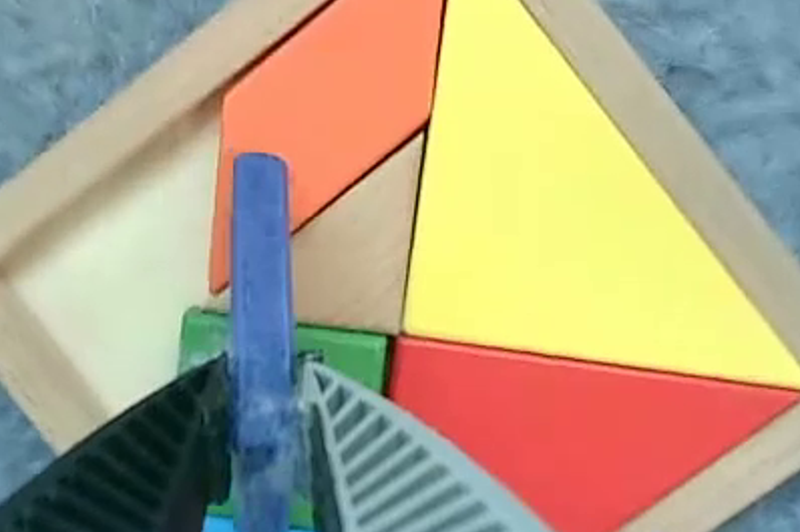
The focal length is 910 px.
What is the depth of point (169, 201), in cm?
16.4
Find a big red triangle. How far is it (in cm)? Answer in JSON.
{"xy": [579, 420], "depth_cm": 15.5}
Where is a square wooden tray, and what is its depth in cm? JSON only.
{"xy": [67, 187], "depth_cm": 16.0}
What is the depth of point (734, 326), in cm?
15.2
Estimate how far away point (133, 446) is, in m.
0.104
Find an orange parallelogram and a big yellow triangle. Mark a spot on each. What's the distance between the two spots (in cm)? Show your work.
Orange parallelogram: pixel (338, 77), depth ≈ 15.4 cm
Big yellow triangle: pixel (539, 219), depth ≈ 15.2 cm
Gap in the image plane ≈ 4.1 cm
Depth gap = 15.4 - 15.2 = 0.2 cm
Distance = √(gap in the image plane² + depth gap²) = √(4.1² + 0.2²) = 4.1 cm
